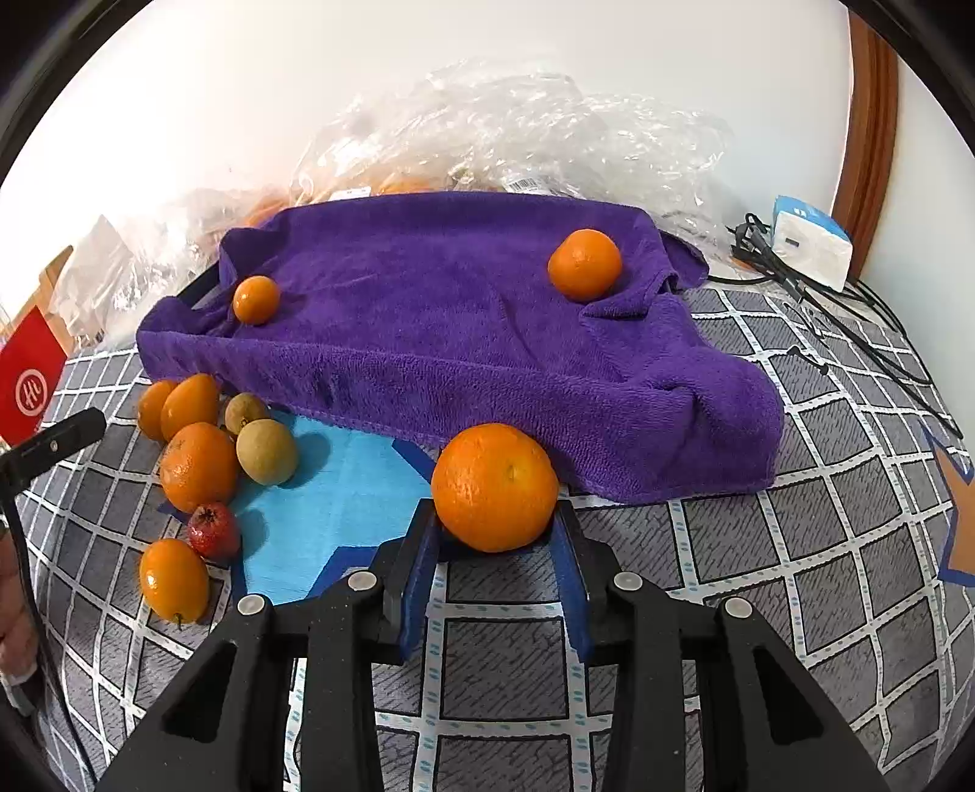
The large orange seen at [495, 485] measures 3.7 centimetres across.
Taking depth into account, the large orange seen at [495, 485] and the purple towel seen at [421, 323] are 12.4 centimetres apart.
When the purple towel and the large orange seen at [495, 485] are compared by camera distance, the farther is the purple towel.
